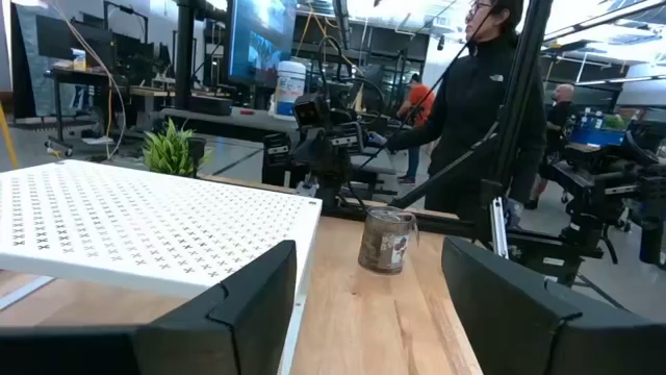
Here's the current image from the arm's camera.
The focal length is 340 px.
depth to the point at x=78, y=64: 339.9 centimeters
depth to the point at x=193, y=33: 102.5 centimeters
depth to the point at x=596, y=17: 410.1 centimeters
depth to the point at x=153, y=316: 36.3 centimeters
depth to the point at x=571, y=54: 428.2 centimeters
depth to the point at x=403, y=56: 423.4 centimeters
